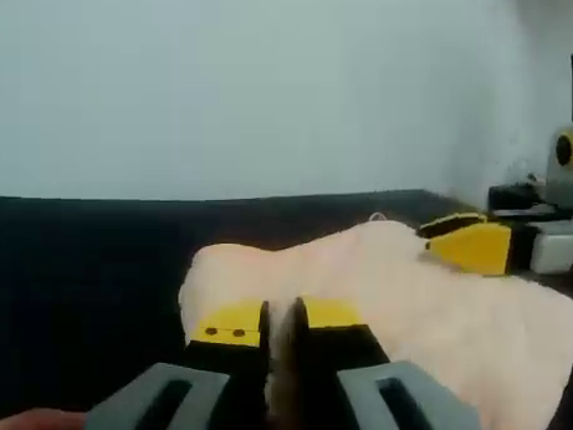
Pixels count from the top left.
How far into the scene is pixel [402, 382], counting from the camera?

Around 0.056 m.

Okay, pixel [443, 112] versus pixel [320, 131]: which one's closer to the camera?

That's pixel [320, 131].

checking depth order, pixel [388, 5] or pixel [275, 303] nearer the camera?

Pixel [275, 303], by the look of it.

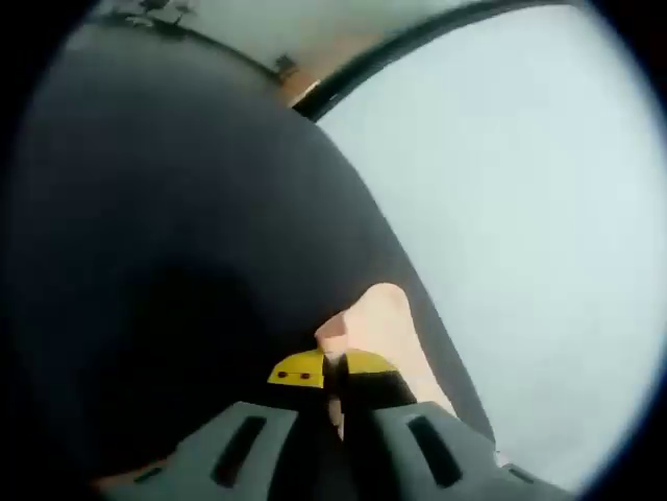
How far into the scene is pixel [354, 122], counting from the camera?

Around 0.504 m.

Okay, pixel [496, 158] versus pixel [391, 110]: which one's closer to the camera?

That's pixel [496, 158].

